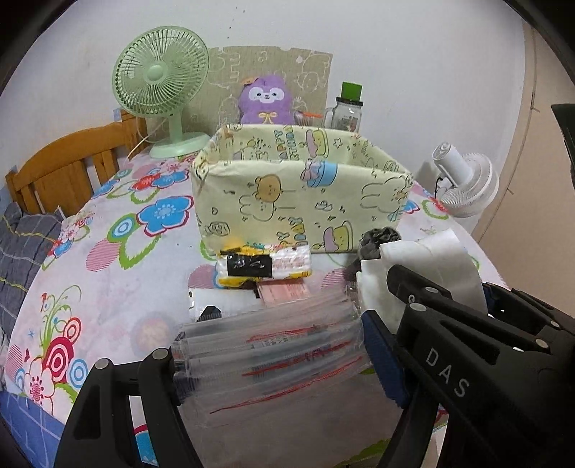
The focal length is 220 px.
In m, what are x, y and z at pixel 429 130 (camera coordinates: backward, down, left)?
(-0.631, -0.464, -0.540)

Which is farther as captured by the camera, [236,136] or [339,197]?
[236,136]

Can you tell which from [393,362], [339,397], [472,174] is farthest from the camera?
[472,174]

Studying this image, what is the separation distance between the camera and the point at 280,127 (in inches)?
10.34

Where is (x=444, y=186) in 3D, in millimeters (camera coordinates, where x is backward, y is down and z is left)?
(-629, -233, -558)

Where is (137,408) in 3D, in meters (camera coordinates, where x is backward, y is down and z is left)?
(-0.100, 0.112, 0.109)

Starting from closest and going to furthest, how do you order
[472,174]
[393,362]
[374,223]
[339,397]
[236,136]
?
[393,362]
[339,397]
[374,223]
[236,136]
[472,174]

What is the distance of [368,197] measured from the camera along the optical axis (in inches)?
7.12

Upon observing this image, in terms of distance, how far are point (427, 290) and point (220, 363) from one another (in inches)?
3.71

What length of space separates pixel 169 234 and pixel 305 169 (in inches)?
6.98

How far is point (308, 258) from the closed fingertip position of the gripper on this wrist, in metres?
0.049

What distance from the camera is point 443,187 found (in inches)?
24.83

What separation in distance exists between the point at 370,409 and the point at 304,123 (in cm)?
60.8

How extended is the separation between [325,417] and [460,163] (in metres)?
0.816

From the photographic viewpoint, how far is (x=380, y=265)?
0.143m

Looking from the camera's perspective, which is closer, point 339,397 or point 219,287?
point 339,397

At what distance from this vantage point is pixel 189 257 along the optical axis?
0.212 m

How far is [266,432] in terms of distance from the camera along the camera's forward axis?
0.106 m

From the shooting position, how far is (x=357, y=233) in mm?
211

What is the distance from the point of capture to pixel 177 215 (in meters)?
0.262

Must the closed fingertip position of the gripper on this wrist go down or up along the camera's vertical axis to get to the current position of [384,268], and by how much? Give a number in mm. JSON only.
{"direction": "up", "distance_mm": 24}

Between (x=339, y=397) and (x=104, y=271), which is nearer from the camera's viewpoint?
(x=339, y=397)

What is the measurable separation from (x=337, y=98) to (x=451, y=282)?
0.539 metres

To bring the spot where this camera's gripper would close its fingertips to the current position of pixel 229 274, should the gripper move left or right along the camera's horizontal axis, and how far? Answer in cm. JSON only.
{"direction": "left", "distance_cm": 4.3}

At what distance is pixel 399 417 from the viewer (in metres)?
0.112

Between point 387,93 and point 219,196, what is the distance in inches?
28.09

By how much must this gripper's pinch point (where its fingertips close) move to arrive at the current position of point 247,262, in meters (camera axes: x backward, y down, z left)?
(-0.028, -0.026, 0.030)
